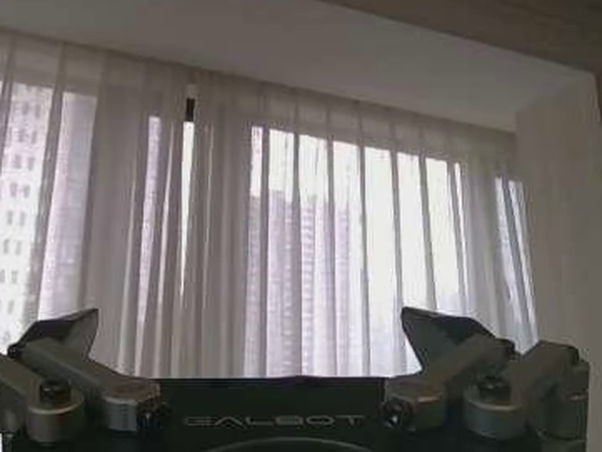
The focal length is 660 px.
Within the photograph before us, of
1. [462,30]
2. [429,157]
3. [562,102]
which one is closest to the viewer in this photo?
[462,30]

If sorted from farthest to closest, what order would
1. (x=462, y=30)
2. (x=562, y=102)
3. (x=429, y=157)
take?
1. (x=429, y=157)
2. (x=562, y=102)
3. (x=462, y=30)

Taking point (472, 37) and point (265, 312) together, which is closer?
point (472, 37)

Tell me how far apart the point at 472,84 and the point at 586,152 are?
48.7 cm

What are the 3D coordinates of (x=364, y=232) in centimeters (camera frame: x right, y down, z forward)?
(27.7, 2.4, 303.0)

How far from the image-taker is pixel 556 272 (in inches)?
105.08

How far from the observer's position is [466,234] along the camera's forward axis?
3318 millimetres

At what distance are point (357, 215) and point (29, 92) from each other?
4.972ft

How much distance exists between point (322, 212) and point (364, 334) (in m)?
0.55

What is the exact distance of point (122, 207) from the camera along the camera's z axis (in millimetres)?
2515

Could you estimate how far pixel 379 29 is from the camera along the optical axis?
223.8 cm

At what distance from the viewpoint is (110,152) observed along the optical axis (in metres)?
2.53

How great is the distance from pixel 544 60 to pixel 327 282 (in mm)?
1220

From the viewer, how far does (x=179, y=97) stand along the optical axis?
2.73m

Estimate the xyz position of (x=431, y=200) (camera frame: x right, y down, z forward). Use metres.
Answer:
(0.613, -0.127, 3.250)

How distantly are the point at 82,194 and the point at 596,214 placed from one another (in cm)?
189.5

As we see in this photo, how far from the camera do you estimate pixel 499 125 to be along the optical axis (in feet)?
10.48

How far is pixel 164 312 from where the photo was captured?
8.312ft

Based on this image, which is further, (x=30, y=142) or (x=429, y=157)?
(x=429, y=157)

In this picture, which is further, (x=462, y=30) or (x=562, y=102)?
(x=562, y=102)

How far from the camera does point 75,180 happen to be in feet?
8.02

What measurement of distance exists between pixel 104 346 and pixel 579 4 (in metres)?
2.17

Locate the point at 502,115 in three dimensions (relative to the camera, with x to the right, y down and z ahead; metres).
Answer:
(0.894, -0.498, 3.039)
